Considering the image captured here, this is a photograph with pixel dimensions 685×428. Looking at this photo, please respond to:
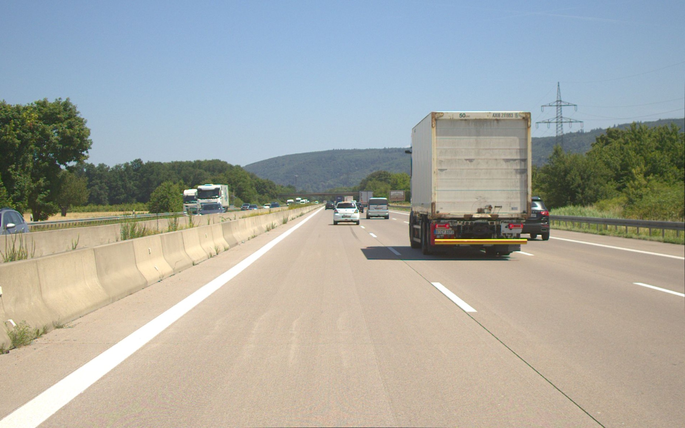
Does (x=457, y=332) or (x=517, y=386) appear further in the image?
(x=457, y=332)

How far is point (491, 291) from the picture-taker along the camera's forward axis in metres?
20.6

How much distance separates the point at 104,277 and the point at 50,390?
7.98 m

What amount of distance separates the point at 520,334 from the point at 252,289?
7.72 m

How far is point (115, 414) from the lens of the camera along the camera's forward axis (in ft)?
28.7

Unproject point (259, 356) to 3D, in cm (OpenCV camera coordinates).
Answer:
(-80, 143, 1199)

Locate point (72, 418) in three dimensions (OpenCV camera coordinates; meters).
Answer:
(-1.88, 1.46, 8.62)

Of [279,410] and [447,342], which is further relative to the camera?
[447,342]

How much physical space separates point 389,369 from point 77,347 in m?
3.49

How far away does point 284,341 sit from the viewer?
1342cm

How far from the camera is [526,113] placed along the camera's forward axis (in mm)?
29999

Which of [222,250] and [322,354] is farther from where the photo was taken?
[222,250]

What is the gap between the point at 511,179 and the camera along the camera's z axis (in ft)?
98.8

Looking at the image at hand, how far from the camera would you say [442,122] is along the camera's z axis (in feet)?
103

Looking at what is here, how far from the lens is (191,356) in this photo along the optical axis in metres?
12.0

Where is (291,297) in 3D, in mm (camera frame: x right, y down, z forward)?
(-774, 1371, 19272)

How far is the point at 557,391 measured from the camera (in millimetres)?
9825

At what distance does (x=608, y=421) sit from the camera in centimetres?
859

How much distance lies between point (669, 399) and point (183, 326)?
699 centimetres

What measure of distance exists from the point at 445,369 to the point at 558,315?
558 centimetres

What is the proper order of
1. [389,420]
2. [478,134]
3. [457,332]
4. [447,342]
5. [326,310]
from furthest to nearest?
[478,134], [326,310], [457,332], [447,342], [389,420]

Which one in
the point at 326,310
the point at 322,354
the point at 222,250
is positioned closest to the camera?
the point at 322,354

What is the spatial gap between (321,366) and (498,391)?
6.33 feet
